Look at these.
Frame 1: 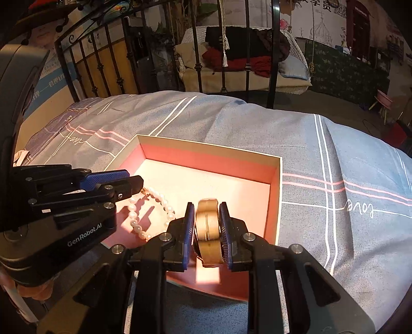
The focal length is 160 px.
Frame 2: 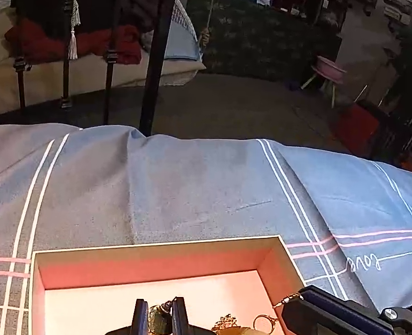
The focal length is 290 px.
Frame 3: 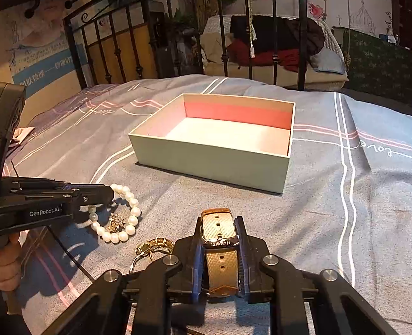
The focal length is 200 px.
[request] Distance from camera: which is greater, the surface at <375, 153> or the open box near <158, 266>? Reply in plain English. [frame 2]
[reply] In terms of distance to the camera, between the surface at <375, 153> and the open box near <158, 266> the larger belongs to the surface at <375, 153>.
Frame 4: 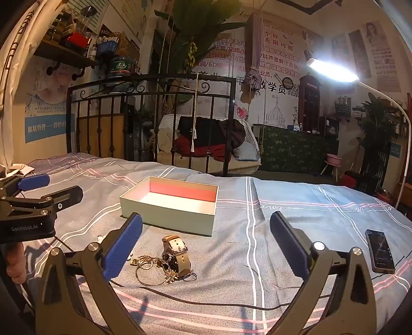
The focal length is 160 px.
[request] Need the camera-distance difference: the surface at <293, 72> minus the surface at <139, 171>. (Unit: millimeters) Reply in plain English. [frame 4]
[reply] Seen from the camera, the surface at <293, 72> lies further off than the surface at <139, 171> by about 1892 mm.
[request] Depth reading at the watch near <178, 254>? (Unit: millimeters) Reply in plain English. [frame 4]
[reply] The camera sees the watch near <178, 254> at a depth of 171 mm.
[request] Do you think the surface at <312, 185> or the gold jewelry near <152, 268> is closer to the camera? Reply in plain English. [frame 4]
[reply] Of the surface at <312, 185> and the gold jewelry near <152, 268>, the camera is closer to the gold jewelry near <152, 268>.
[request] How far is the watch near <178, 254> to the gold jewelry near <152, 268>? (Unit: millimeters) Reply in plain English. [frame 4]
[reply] The watch near <178, 254> and the gold jewelry near <152, 268> sit about 62 mm from each other.
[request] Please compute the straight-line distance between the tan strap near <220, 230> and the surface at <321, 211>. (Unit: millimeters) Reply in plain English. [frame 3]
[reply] A straight line from the tan strap near <220, 230> to the surface at <321, 211> would be 117 mm long.
